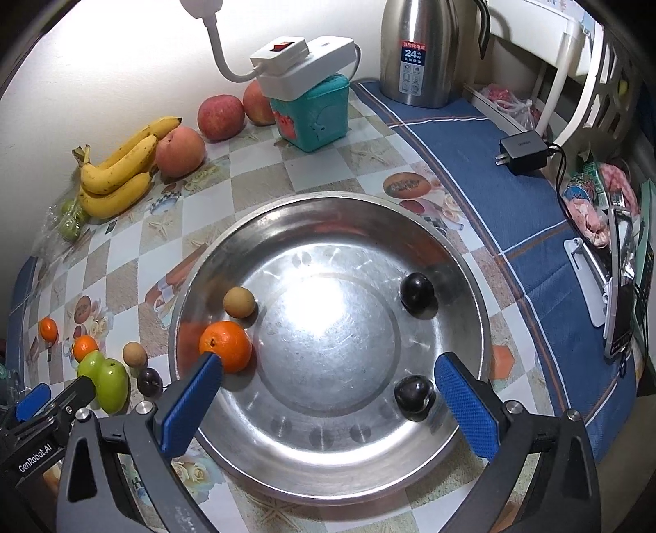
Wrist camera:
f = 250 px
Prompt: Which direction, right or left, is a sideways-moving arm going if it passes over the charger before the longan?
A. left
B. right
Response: A

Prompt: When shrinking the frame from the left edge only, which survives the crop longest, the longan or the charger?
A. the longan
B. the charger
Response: B

